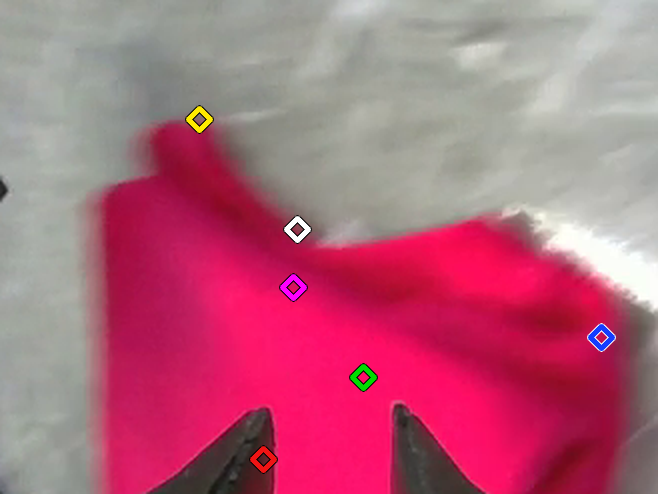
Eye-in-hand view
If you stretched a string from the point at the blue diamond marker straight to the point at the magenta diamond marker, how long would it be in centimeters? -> 11.1 centimetres
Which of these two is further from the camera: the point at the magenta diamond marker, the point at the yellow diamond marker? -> The point at the yellow diamond marker
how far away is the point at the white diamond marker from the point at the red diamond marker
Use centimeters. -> 16.4 centimetres
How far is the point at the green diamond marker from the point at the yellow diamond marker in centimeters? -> 13.5 centimetres
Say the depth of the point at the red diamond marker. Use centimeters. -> 12.4 centimetres
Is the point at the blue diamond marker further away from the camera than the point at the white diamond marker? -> No
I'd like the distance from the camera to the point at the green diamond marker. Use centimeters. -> 24.2 centimetres
